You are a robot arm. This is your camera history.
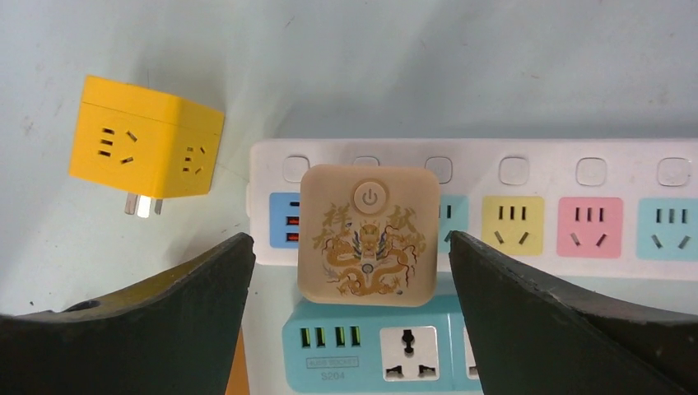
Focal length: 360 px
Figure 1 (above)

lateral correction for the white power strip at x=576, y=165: right: 4.9 in
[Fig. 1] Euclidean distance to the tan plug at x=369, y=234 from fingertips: 0.4 in
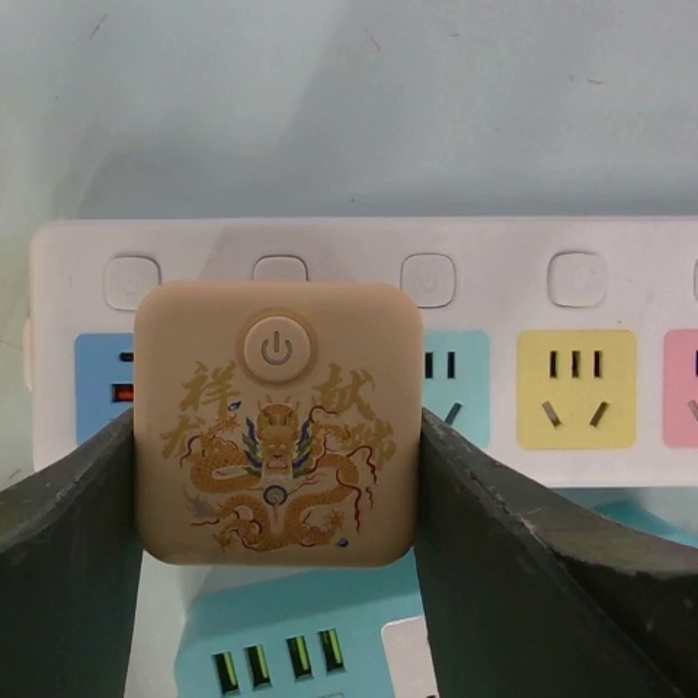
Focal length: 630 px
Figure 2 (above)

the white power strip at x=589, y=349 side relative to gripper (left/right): right
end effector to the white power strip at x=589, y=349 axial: 1.2 in
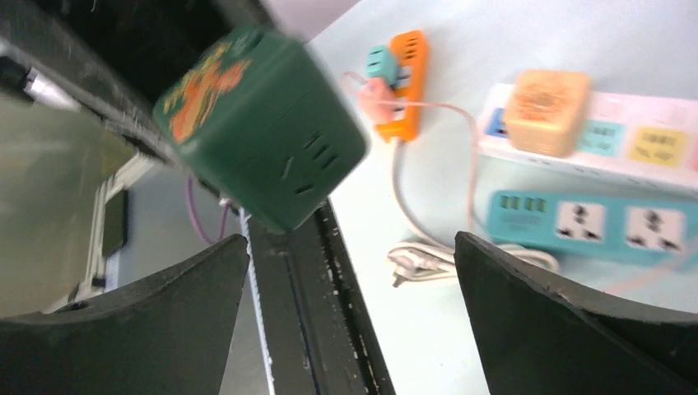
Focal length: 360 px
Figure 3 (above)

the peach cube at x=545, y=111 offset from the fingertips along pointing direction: 6.3 in
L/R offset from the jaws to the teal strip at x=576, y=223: right: 7.7 in
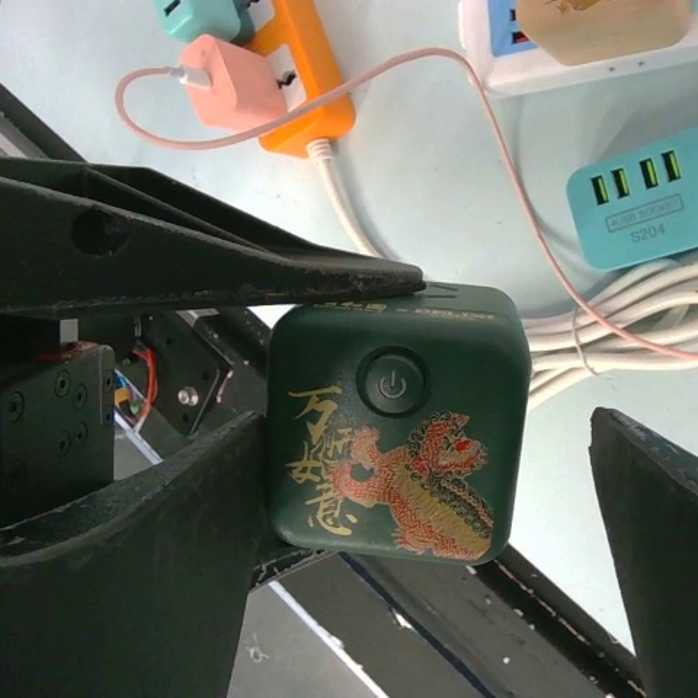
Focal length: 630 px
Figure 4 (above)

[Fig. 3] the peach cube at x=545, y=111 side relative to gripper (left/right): right
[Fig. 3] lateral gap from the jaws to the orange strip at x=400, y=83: right: 2.5 in
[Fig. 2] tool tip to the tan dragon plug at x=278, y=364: 1.4 in
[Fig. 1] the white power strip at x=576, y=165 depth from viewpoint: 7.7 in
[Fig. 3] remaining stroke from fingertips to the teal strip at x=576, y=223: 3.7 in
